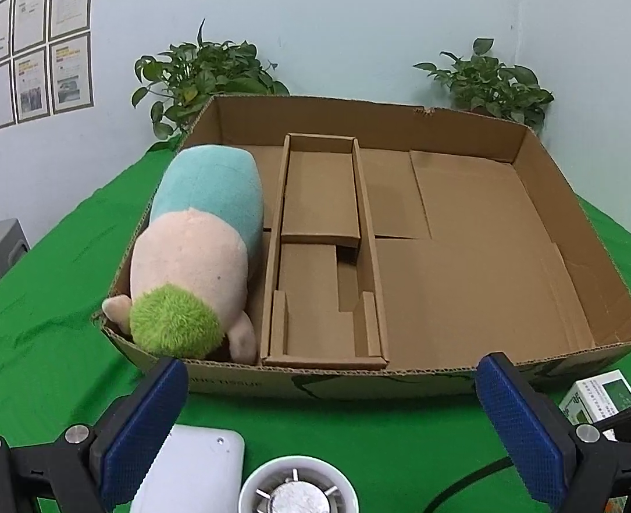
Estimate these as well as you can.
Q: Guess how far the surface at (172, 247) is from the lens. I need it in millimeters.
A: 239 mm
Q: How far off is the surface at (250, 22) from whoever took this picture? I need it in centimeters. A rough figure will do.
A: 106 cm
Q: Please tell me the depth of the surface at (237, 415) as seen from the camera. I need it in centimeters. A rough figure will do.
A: 25 cm
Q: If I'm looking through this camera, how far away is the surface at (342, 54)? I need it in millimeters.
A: 1132 mm
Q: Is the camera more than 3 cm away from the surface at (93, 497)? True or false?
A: true
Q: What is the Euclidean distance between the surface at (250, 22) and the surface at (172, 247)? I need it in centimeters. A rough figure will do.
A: 116 cm
